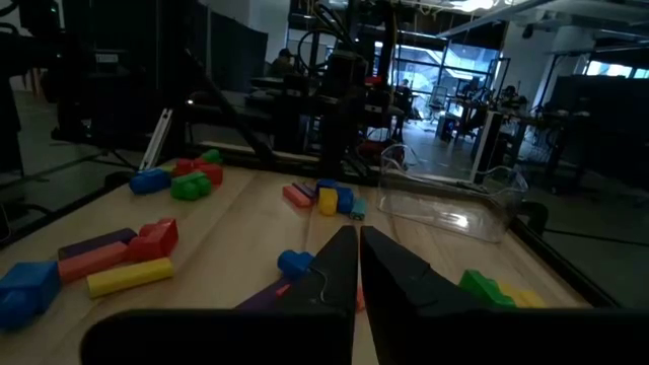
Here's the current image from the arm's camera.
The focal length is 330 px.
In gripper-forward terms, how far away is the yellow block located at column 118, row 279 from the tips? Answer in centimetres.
Around 17.7 cm to go.
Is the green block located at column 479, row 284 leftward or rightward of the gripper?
Right.
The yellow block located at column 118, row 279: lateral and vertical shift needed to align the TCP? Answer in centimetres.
About 22.1 cm left and 14.8 cm down.
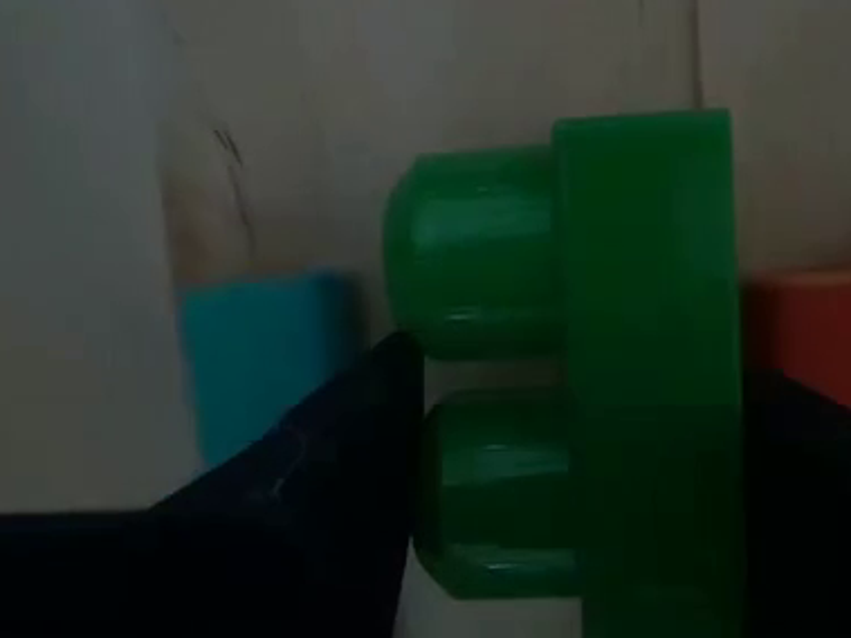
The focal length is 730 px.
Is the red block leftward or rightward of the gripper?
Right.
